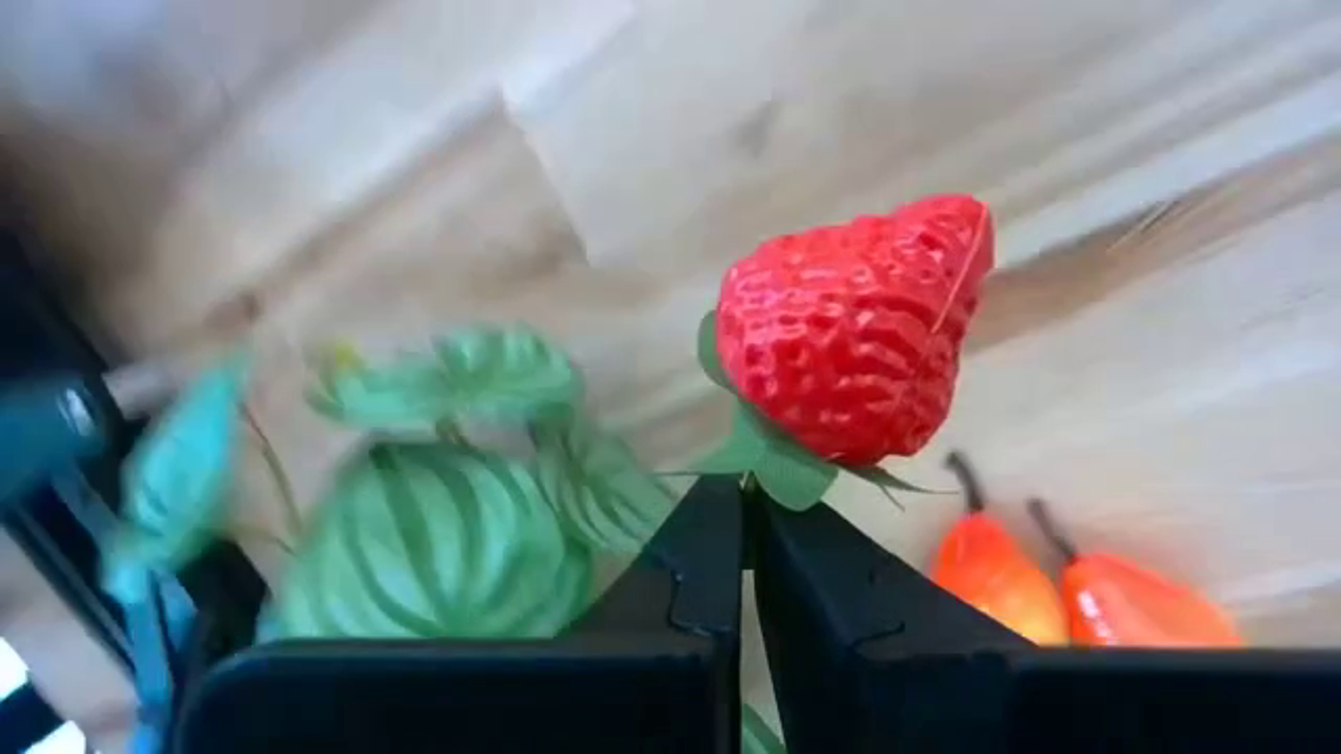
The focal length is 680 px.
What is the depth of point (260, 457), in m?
0.23
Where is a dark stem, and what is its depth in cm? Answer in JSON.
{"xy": [1040, 516], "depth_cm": 16.2}
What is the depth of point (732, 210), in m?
0.16
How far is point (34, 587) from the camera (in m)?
0.31
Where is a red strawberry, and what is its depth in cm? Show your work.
Pixel: (849, 296)
Edge pixels: (729, 376), (974, 311)
Size in the image = √((974 - 729)² + (376 - 311)²) = 253 px
Physical size ≈ 3.1 cm
Distance = focal length · physical size / size in the image = 680 · 3.1 / 253 = 8.3 cm
